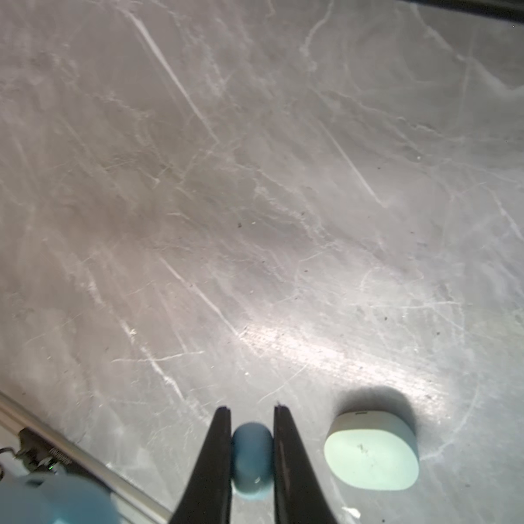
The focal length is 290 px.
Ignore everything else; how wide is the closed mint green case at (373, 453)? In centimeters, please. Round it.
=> Something like 6 cm.
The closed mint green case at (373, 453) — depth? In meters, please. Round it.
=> The closed mint green case at (373, 453) sits about 0.19 m away.
